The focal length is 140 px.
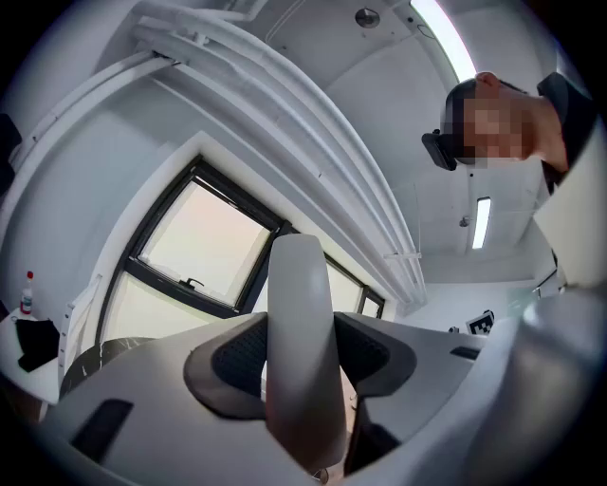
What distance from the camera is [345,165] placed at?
34.54 inches

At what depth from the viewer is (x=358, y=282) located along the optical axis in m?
1.973

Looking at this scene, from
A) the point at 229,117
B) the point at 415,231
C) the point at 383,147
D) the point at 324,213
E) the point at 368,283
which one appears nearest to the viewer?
the point at 229,117

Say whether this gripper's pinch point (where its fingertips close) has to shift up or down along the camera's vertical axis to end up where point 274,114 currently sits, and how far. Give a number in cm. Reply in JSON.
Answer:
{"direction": "up", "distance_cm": 78.5}

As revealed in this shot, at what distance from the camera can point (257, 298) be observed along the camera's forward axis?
1041 mm

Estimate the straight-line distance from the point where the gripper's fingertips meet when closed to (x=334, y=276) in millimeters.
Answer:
1719

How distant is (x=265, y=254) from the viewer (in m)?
1.153

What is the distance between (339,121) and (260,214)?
0.873 metres

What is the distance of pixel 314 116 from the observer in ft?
2.125

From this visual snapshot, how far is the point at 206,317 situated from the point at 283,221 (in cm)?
100.0

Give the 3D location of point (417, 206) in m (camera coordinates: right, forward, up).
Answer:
(1.928, 1.963, 0.603)

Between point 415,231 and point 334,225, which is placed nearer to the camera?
point 334,225

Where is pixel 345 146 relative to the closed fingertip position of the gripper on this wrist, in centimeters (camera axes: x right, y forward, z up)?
(24.7, 61.0, 61.0)

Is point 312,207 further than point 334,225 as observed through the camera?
No

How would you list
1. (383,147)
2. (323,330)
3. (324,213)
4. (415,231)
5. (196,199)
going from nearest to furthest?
(323,330) < (196,199) < (324,213) < (383,147) < (415,231)

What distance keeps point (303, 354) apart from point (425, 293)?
3085 mm

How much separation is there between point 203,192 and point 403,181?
8.103ft

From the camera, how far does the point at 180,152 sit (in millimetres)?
603

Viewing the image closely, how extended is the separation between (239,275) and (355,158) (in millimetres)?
1169

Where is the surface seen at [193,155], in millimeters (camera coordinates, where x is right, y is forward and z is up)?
(-771, 789, 629)

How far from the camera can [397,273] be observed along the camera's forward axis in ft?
5.991

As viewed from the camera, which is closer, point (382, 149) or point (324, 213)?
point (324, 213)

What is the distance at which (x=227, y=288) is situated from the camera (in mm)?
1010

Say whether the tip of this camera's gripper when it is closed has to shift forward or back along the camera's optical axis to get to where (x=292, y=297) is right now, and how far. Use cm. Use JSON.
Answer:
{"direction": "back", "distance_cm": 1.8}

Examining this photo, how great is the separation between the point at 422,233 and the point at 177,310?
377.4 centimetres

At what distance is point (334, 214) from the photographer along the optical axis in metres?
1.293

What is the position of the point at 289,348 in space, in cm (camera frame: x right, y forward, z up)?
(-0.7, 7.8, -6.7)
